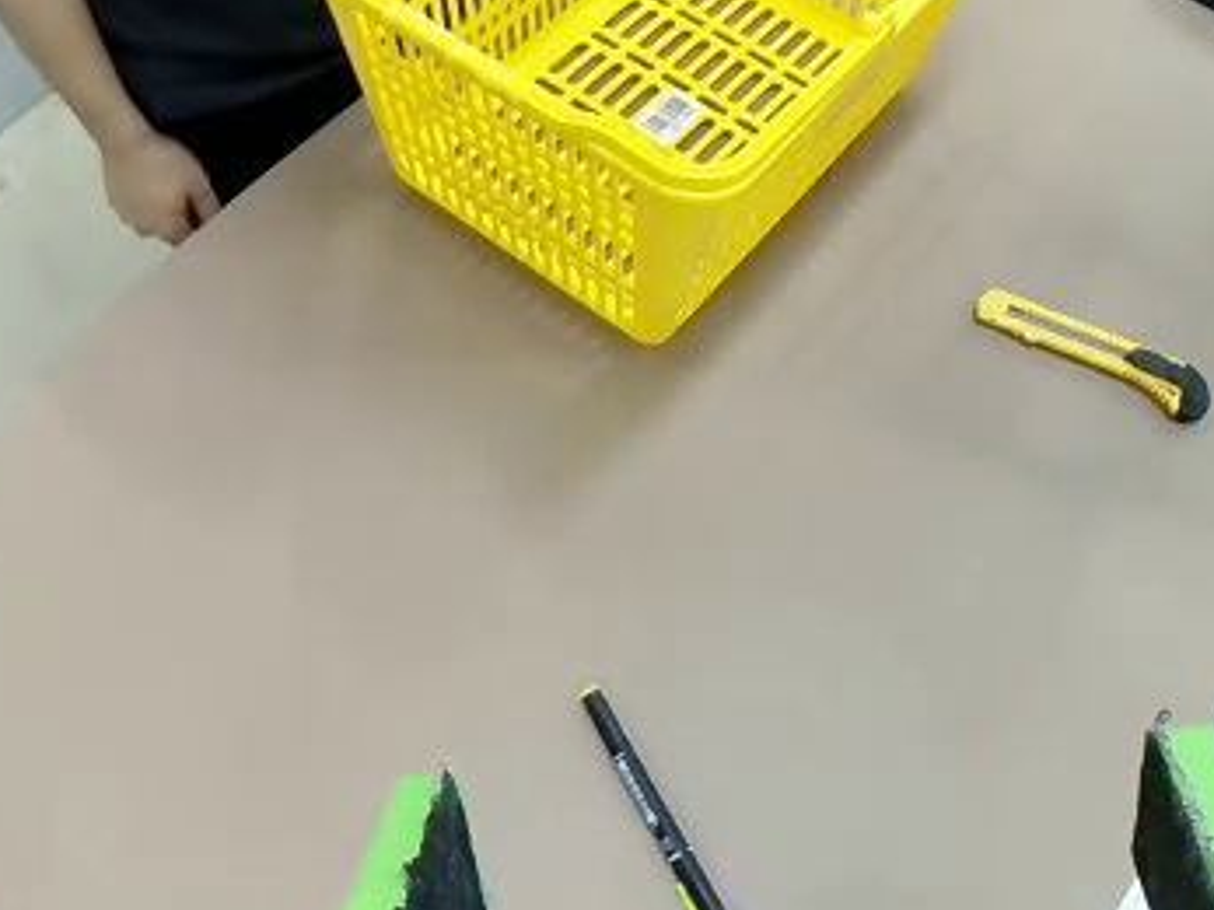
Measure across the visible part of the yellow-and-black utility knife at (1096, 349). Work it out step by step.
True span ~ 14.3 cm
Endpoints: (985, 294), (1208, 405)
Span in the image = sqrt((1208 - 985)**2 + (405 - 294)**2) = 249 px
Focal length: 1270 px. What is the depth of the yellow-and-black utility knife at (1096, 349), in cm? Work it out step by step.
Depth = focal length * true span / span in the image = 1270 * 14.3 / 249 = 72.9 cm
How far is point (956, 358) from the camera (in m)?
0.69
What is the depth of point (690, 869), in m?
0.53
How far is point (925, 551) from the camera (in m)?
0.63
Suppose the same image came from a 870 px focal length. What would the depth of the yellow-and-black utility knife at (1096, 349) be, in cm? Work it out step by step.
Depth = focal length * true span / span in the image = 870 * 14.3 / 249 = 50.0 cm
